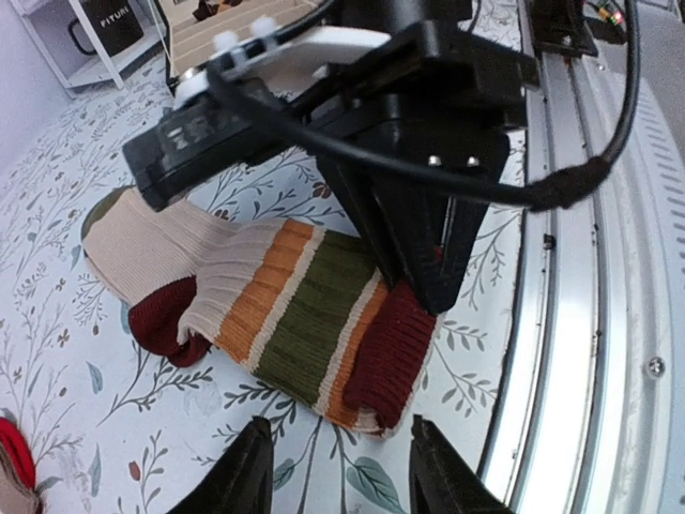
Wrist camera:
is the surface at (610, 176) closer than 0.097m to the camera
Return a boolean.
False
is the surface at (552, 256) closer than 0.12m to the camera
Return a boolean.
False
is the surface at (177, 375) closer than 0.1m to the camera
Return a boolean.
False
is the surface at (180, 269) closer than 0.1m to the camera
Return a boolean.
False
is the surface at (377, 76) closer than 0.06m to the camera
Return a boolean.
False
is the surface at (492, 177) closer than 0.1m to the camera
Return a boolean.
False
